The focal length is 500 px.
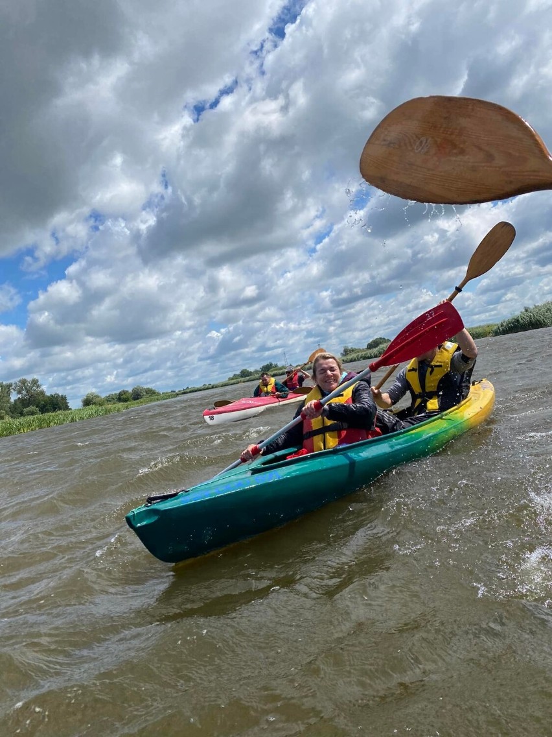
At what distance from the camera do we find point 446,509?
366 centimetres

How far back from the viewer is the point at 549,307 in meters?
31.0

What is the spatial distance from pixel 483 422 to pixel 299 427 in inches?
113

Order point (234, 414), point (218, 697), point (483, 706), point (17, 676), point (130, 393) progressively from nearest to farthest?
point (483, 706) < point (218, 697) < point (17, 676) < point (234, 414) < point (130, 393)

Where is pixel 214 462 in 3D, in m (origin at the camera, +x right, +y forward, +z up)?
(-0.90, 7.30, -1.37)

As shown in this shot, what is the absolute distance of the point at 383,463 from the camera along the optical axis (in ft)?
15.2

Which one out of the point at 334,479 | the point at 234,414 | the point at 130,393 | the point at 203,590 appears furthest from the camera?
the point at 130,393

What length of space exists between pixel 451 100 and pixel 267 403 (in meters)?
11.9

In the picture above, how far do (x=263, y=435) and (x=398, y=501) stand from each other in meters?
5.31

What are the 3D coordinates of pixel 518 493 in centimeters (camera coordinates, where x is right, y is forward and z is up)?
(178, 368, -92)

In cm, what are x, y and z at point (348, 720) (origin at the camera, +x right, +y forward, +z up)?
(25, 173, -121)

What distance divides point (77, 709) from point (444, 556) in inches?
78.2

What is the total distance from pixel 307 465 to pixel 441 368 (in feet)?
9.15

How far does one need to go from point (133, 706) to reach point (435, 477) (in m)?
3.22

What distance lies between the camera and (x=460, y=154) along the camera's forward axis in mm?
2486

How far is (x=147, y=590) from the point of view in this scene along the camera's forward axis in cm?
338

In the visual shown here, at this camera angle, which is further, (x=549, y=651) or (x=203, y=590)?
(x=203, y=590)

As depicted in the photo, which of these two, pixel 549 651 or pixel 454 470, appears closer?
pixel 549 651

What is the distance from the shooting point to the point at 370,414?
4625 mm

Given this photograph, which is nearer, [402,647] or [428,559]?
[402,647]

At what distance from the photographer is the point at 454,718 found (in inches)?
64.4

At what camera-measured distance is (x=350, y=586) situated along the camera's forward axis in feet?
8.96

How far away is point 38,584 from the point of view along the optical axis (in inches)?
149
